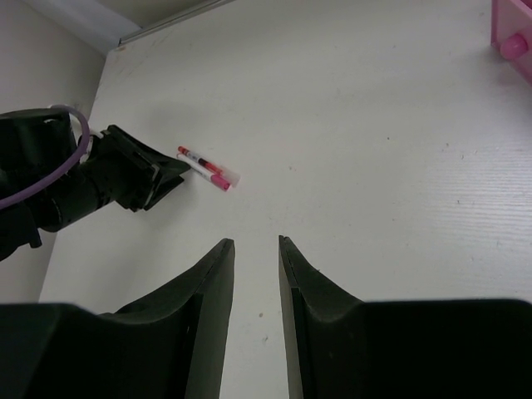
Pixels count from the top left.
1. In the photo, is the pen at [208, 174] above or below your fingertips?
above
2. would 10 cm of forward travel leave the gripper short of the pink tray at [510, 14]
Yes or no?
yes
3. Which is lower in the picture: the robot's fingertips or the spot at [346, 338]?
the spot at [346, 338]
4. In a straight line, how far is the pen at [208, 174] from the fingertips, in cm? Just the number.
34.3
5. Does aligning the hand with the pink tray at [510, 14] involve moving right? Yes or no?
yes
